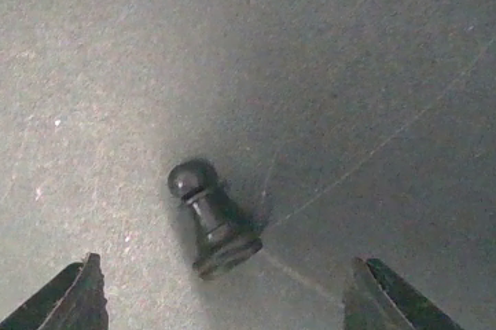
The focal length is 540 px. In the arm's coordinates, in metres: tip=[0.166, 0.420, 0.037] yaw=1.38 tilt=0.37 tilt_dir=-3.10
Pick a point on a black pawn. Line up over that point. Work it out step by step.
Black pawn: pixel (228, 239)
Spot straight below the gripper: (230, 257)
Error right in the picture ~ -0.001 m
Error up in the picture ~ 0.003 m
Picture right, in the arm's axes = (cos(yaw), sin(yaw)) = (cos(1.38), sin(1.38)) = (0.190, 0.982)
Picture up, in the arm's axes = (-sin(yaw), cos(yaw)) = (-0.982, 0.190)
Move = error right * picture right + error up * picture up = -0.001 * (0.190, 0.982) + 0.003 * (-0.982, 0.190) = (-0.003, 0.000) m
Target = tip + move = (0.166, 0.420) + (-0.003, 0.000) = (0.163, 0.420) m
Distance to move = sqrt((-0.003)**2 + 0.000**2) = 0.003 m
Lined up to begin with (within 0.02 m)? 0.003 < 0.02, so yes
